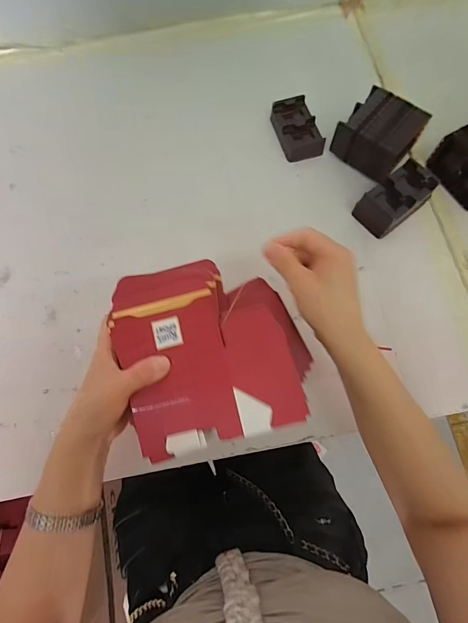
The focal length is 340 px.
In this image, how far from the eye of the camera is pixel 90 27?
58.5 cm

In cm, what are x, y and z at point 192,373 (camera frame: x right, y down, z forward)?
(-3.7, 5.6, 30.8)

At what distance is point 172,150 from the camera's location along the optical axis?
1.837 feet

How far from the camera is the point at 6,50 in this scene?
1.900 feet

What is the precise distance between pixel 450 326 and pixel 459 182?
209mm

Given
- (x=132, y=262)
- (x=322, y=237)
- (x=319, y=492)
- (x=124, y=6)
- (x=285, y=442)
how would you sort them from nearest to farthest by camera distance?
(x=322, y=237) → (x=285, y=442) → (x=132, y=262) → (x=319, y=492) → (x=124, y=6)

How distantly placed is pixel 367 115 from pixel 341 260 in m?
0.284

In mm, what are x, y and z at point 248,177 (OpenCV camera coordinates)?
(22, -201, 513)

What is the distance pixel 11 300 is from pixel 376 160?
1.689 ft

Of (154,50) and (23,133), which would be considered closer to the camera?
(23,133)

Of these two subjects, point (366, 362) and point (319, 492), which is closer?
point (366, 362)

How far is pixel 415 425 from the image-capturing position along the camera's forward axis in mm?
304

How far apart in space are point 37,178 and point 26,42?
0.932 feet

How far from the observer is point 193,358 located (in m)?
0.310

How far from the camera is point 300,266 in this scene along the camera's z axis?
308 millimetres

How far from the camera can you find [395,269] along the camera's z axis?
0.452m

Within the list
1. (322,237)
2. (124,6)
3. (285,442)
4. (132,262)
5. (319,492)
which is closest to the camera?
(322,237)

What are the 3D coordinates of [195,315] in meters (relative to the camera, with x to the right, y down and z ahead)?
(-0.035, 0.003, 0.314)

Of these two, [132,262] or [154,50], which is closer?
[132,262]

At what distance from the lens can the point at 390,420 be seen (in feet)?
0.998

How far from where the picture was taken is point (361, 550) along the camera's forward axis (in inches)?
18.89

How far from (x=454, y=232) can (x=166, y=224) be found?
39.9 centimetres

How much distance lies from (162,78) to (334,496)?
781 millimetres
